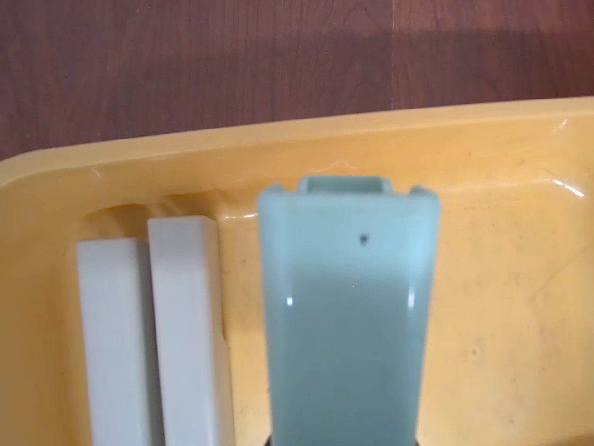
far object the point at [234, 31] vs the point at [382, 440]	point at [234, 31]
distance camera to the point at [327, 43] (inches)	8.4
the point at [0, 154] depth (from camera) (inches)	8.6
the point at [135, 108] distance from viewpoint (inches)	8.5
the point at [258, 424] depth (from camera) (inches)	7.8
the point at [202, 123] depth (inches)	8.4
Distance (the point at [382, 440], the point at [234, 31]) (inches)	8.9
